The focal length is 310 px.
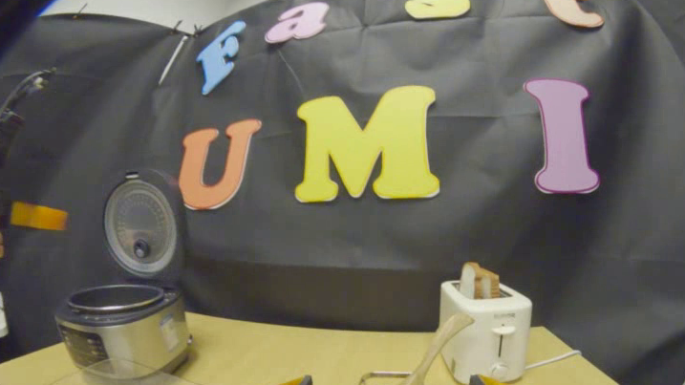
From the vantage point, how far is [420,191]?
25.90 inches

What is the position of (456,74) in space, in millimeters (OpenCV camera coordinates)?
(252, -337, 678)

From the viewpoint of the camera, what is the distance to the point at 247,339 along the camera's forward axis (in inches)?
25.43

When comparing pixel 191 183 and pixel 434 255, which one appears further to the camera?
pixel 191 183

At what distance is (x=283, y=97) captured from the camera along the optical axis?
0.867m

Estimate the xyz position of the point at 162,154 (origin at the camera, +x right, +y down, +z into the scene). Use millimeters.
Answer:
(-651, -199, 1007)

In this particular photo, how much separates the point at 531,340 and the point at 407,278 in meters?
0.322

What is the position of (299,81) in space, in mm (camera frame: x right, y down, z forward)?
(-130, -370, 856)

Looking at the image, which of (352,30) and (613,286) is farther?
(352,30)

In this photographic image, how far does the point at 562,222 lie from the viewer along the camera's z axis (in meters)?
0.539

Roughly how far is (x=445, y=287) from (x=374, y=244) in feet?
0.650

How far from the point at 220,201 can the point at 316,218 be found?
325 mm

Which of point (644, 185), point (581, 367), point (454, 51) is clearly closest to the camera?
point (581, 367)

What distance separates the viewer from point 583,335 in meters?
0.479

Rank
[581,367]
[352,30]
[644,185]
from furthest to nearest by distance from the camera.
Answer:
[352,30] > [644,185] > [581,367]

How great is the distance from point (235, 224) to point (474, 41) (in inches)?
32.80

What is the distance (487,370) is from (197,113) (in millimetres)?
1170

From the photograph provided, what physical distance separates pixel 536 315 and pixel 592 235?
0.819 feet

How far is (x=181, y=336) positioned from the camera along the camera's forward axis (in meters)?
0.460

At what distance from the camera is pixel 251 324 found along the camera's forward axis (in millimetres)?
767

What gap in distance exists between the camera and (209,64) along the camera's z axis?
3.471 feet

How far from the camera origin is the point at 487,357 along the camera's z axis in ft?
1.176

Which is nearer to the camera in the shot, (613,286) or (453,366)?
(453,366)
